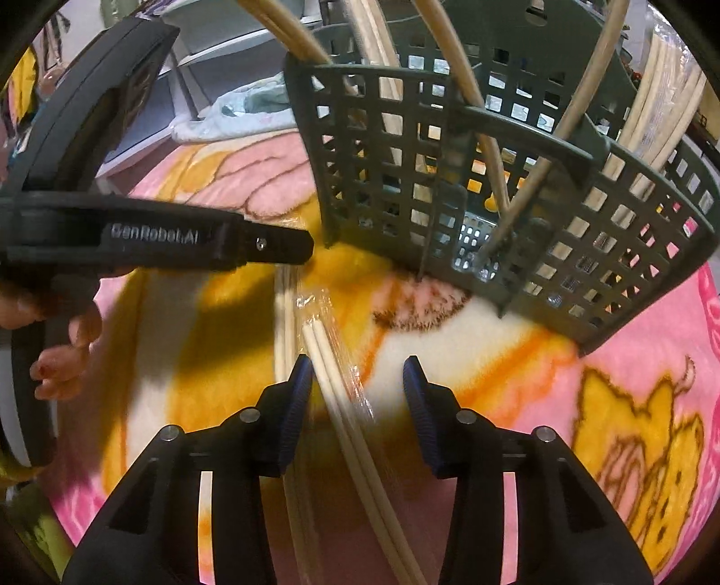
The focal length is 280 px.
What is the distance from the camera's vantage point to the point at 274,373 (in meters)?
0.127

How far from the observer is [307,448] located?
10.8 cm

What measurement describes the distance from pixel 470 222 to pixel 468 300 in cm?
5.7

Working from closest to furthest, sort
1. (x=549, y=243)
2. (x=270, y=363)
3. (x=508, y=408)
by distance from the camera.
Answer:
(x=549, y=243), (x=508, y=408), (x=270, y=363)

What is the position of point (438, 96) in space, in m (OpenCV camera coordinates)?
(0.025, -0.062, 0.068)

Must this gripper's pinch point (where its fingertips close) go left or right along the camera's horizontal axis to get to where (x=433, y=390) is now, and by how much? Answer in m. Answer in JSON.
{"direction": "right", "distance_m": 0.027}

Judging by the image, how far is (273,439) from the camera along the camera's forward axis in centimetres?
7.1

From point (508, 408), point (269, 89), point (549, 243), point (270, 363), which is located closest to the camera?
point (549, 243)

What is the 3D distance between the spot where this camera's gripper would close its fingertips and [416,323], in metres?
0.036

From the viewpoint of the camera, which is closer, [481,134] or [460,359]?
[481,134]

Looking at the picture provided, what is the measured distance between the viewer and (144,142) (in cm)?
47.8

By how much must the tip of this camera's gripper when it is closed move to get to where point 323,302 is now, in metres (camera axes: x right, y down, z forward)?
(-0.019, -0.033, 0.015)

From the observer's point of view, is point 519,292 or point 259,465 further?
point 519,292

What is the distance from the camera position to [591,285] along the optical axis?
0.289 ft

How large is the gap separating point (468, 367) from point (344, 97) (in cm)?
12.7

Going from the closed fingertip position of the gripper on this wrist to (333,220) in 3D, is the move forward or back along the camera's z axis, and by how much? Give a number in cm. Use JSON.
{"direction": "forward", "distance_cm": 2.1}

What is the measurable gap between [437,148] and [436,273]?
73 millimetres

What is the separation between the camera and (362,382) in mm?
122

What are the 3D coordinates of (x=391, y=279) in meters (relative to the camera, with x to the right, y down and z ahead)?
(0.018, -0.009, 0.149)

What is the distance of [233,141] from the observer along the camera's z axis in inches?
10.47

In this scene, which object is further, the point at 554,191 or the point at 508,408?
the point at 508,408

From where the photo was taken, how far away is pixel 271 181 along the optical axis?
20.8 centimetres

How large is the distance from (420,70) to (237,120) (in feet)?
1.052

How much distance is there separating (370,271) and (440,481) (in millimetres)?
113

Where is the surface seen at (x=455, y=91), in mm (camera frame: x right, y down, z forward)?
(29, -60, 61)

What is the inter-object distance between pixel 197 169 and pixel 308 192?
15.9cm

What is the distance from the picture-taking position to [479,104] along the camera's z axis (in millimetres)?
64
